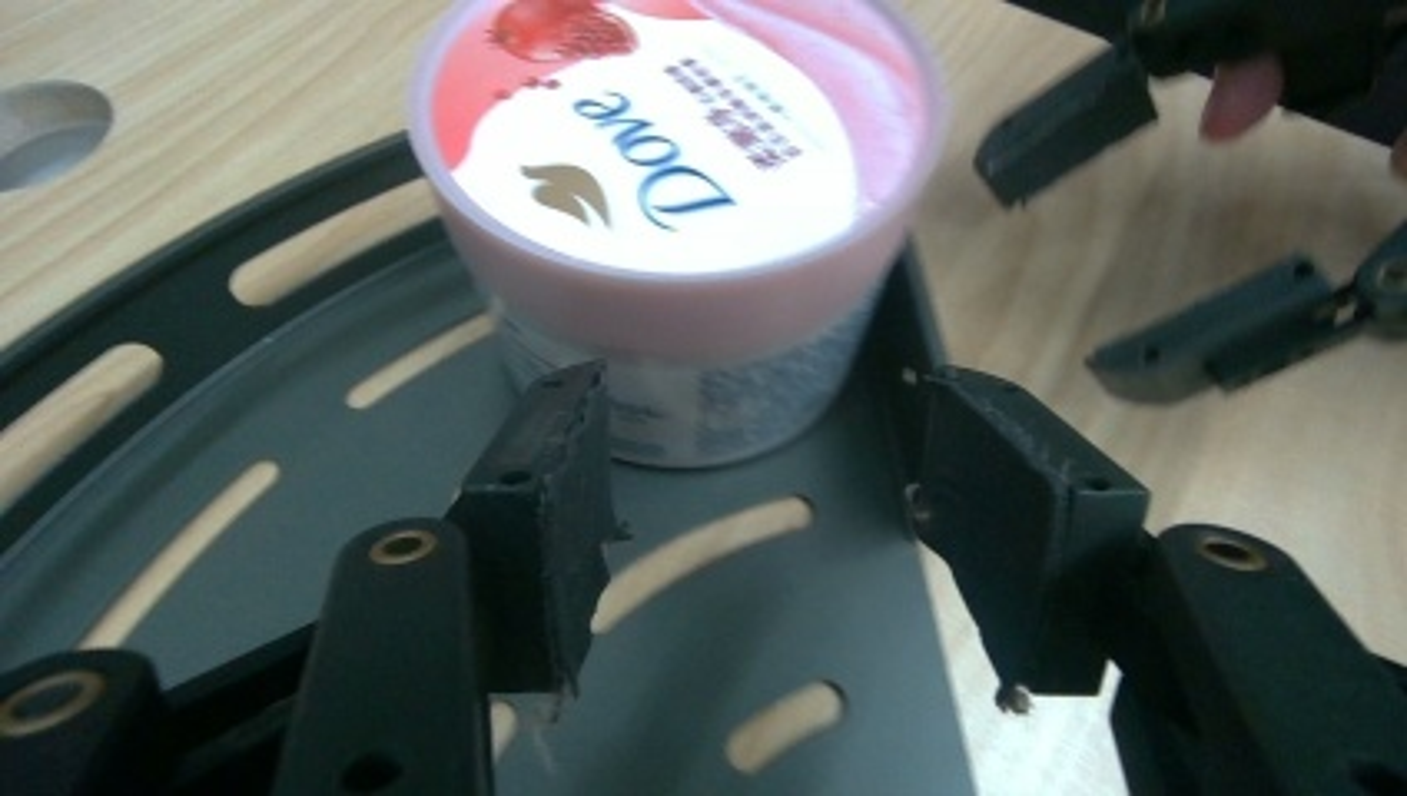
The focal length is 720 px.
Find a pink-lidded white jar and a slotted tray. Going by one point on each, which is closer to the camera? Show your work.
Pink-lidded white jar: at (675, 147), depth: about 12.2 cm
Slotted tray: at (798, 615), depth: about 15.4 cm
Compare the depths: 12.2 < 15.4
Closer: pink-lidded white jar
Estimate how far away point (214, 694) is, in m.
0.062
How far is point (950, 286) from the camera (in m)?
0.201
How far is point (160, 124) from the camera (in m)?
0.224
